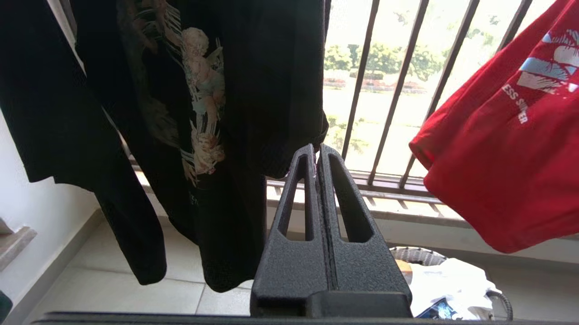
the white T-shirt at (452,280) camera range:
88 cm
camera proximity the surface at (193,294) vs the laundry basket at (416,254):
The laundry basket at (416,254)
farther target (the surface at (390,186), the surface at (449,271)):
The surface at (390,186)
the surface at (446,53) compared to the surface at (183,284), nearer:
The surface at (446,53)
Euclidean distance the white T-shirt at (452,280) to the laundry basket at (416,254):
14 cm
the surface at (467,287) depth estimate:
85 cm
